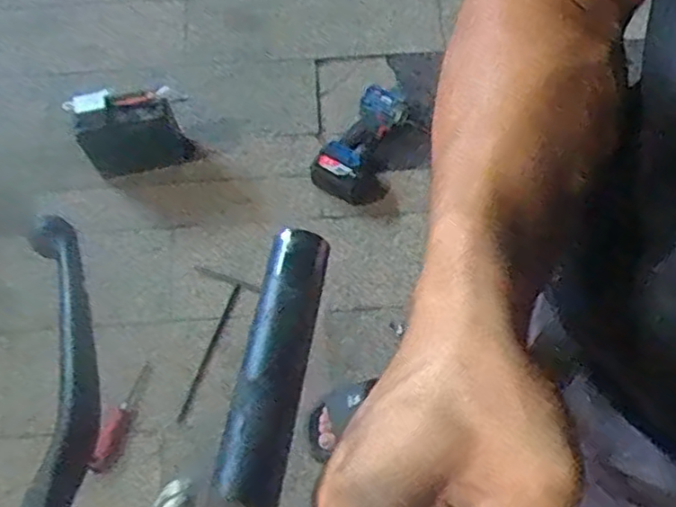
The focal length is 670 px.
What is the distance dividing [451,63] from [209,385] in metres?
0.908

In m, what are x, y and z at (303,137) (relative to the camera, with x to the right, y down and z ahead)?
(-0.068, -0.227, 1.306)

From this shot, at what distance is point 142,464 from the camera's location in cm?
106.8

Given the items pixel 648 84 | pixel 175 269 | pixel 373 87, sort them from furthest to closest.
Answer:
pixel 373 87
pixel 175 269
pixel 648 84

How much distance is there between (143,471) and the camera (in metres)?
1.064

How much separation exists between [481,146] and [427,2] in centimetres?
139.3

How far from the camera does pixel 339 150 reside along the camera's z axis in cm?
121.0

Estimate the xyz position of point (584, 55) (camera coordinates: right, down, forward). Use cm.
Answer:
(11.0, -8.9, 29.8)

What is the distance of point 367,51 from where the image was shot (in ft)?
4.677

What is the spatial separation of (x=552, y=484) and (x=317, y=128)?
46.41 inches

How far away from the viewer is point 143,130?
1107 mm

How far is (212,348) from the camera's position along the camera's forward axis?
3.780 feet

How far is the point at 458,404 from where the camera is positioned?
0.640 feet

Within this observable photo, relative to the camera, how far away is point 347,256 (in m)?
1.217

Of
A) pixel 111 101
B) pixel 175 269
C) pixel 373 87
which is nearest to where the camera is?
pixel 111 101

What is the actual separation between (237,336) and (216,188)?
27.4 centimetres

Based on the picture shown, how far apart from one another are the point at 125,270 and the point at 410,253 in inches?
20.12

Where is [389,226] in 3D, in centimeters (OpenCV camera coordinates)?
(9.7, -5.2, 125.3)

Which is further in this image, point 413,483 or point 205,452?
point 205,452

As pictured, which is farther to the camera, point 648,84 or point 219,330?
point 219,330

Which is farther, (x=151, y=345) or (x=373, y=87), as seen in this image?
(x=373, y=87)

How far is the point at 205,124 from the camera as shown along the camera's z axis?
1.234 metres

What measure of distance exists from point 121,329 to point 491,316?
3.341ft
